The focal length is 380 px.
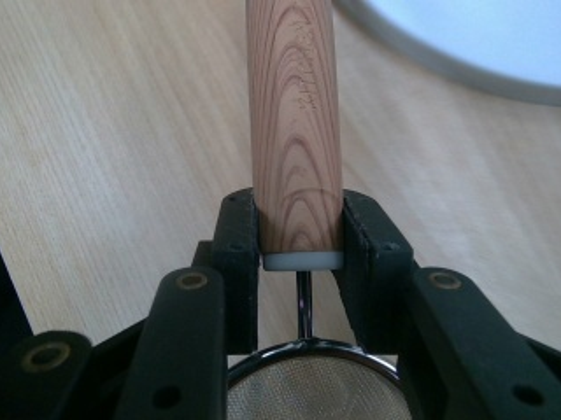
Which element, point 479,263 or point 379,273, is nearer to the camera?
point 379,273

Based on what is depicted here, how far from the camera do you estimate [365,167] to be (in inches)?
5.10

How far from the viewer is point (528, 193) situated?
0.403 feet

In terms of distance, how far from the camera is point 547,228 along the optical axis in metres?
0.122

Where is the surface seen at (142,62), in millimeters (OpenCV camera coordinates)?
(-52, -56, 141)

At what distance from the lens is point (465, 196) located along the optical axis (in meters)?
0.125

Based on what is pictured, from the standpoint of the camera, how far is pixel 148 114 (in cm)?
14.0

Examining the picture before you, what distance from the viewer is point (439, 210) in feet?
0.413

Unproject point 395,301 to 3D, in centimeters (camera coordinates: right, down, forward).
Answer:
(2.3, 1.9, 7.8)

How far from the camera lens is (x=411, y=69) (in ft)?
0.424

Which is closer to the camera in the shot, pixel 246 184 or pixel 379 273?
pixel 379 273

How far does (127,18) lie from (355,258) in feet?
0.416

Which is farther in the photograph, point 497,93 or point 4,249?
point 4,249

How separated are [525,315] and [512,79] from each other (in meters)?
0.074

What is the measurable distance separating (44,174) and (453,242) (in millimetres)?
150

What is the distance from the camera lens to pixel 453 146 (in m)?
0.126

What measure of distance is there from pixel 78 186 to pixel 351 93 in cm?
10.6
